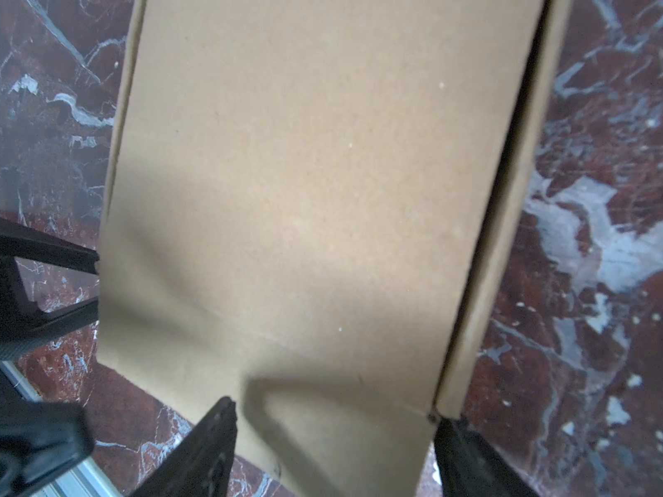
In terms of depth, which comes first from the camera: pixel 40,379 or pixel 132,161?
Pixel 132,161.

Camera-to-pixel 552,330 range? A rough figure will do.
105 mm.

What's the depth of pixel 278,29 in this frame? A rough figure will do.
92 mm.

Quick sanity check: pixel 500,343 more than 200 mm out from the camera? Write 1 for yes and 0 for no.
0

I'd like to know the distance between pixel 40,379 and pixel 176,97. A rough figure will do.
288 mm.

how far away is pixel 176,97 from the camera in this shot
A rough figure will do.
108 mm.

How far is pixel 278,29 to pixel 500,343? A rough figure will do.
134 mm.

pixel 587,46 further than 200 mm from cam
Write 1 for yes and 0 for no.
0

